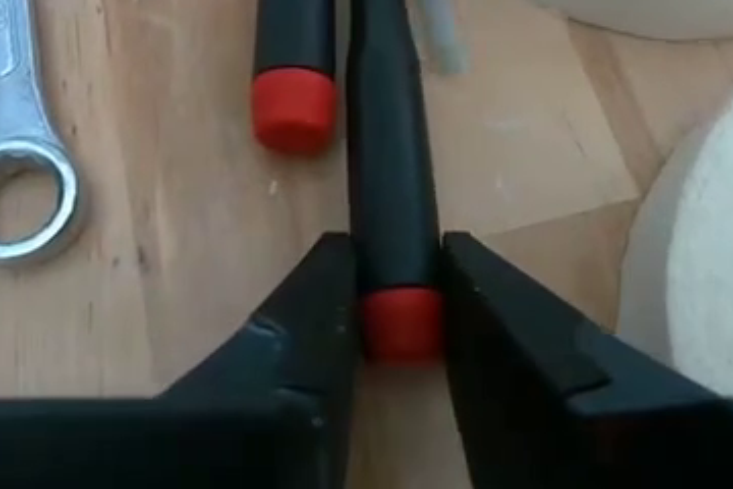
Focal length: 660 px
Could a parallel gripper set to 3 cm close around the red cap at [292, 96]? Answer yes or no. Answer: Yes.
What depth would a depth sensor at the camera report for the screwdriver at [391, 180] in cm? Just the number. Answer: 9.2
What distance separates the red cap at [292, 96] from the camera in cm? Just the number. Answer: 9.4
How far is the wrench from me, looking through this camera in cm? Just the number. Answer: 9.4
